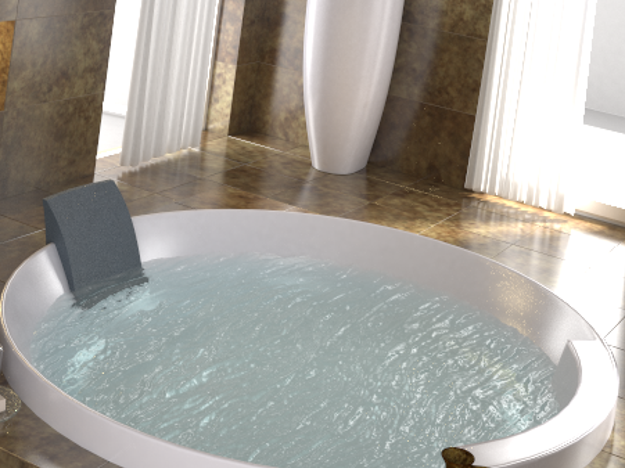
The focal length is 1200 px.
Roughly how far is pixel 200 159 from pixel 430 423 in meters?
2.56

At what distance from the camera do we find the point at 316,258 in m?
4.49

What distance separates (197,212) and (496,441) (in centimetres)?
163

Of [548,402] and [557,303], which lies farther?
[557,303]

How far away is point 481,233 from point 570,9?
3.47 feet

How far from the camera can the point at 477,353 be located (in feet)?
12.8

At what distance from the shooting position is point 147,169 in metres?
5.51

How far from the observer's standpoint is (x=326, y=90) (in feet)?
18.4

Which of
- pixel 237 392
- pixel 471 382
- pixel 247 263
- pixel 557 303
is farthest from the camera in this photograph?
pixel 247 263

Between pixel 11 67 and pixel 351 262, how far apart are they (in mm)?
1509

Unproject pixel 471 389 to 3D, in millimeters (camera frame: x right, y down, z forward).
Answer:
(453, 417, 3685)

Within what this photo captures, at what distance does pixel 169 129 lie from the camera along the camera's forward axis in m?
5.68

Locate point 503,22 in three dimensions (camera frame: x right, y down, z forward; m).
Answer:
(0.88, -0.93, 5.51)

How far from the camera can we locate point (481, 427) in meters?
3.49

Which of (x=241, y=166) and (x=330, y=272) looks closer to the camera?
(x=330, y=272)

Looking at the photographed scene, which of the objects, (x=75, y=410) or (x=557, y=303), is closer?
(x=75, y=410)

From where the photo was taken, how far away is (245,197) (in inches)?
193

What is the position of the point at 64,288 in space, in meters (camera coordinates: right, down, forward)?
(-0.76, 0.15, 3.94)

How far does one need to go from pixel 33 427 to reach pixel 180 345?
0.68 meters

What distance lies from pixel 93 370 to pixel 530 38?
2784 mm

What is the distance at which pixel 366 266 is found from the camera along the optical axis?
447 centimetres

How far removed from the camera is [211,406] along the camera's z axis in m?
3.41

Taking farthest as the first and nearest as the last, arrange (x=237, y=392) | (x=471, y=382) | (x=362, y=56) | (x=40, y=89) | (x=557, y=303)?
(x=362, y=56) > (x=40, y=89) > (x=557, y=303) > (x=471, y=382) > (x=237, y=392)
